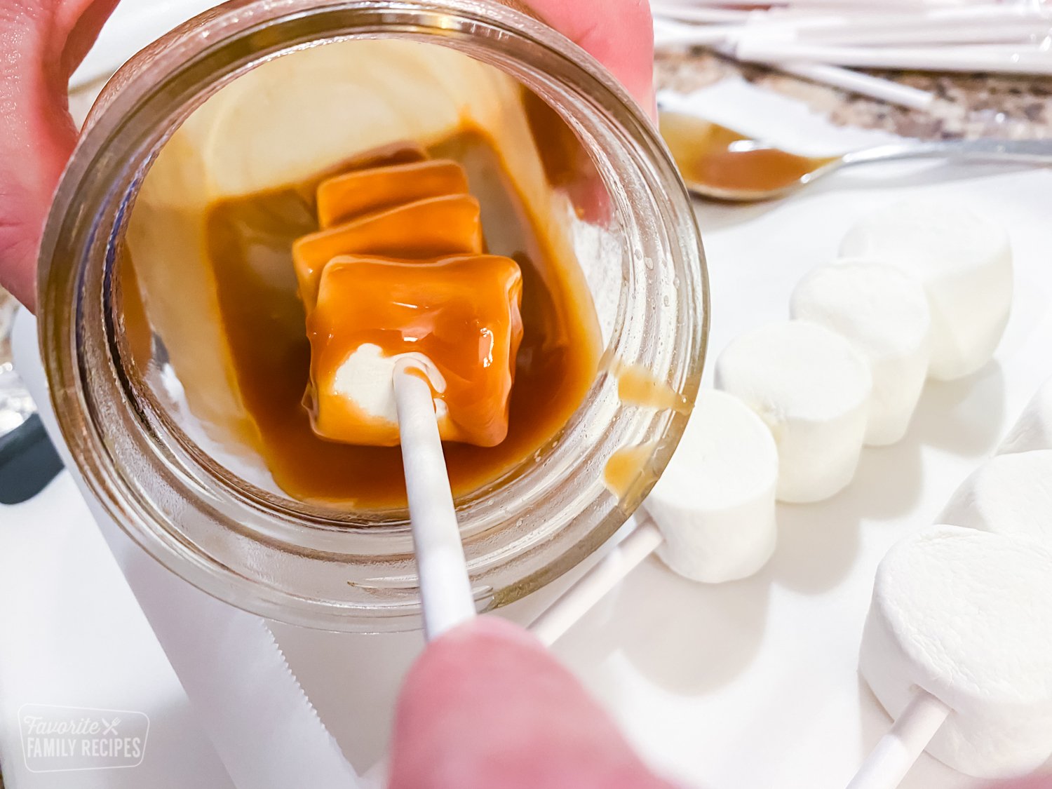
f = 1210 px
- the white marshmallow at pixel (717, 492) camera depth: 18.3 cm.
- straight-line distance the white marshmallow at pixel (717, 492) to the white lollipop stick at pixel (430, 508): 5.6 cm.
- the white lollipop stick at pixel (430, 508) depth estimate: 14.4 cm.
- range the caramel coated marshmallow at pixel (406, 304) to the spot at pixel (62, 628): 8.1 cm.
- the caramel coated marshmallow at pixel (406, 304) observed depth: 17.3 cm.
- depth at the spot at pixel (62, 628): 19.7 cm.
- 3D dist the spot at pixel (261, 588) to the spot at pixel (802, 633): 8.5 cm.
